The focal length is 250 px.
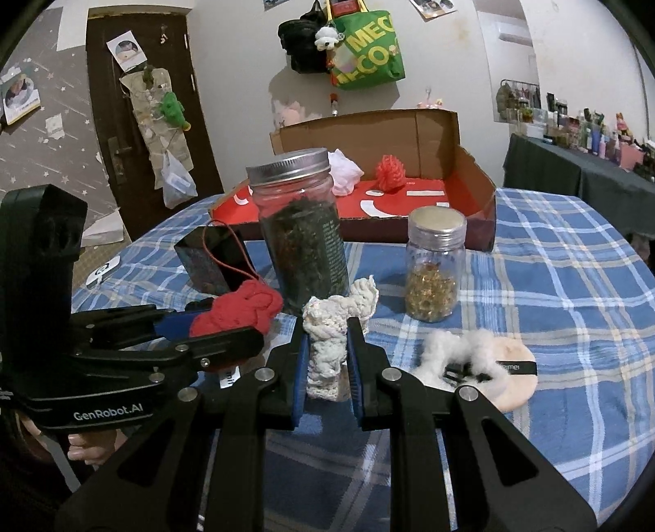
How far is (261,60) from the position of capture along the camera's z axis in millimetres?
1091

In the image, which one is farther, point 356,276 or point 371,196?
point 371,196

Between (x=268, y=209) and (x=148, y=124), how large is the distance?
1.462 metres

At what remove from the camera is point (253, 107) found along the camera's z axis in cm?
128.6

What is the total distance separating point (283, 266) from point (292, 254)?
0.014 m

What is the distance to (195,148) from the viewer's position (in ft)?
4.595

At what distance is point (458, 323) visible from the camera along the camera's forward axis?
0.169m

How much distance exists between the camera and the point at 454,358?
132 mm

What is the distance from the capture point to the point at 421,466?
40 millimetres

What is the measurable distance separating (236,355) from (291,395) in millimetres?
64

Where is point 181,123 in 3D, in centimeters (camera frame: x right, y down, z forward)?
(-86.5, -82.6, 117.5)

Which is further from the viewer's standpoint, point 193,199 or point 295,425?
point 193,199

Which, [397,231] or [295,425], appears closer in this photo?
[295,425]

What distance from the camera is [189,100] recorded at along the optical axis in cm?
124.9

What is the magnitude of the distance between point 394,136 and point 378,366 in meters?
0.449

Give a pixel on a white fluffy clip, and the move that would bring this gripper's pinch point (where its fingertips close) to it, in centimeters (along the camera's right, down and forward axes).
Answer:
(463, 352), offset (8.2, 1.9, 0.0)

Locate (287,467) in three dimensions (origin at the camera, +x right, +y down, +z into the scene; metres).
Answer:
(-0.021, 0.114, 0.104)

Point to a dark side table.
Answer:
[573,172]

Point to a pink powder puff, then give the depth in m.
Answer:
[516, 385], 0.104 m

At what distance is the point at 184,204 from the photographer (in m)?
1.343
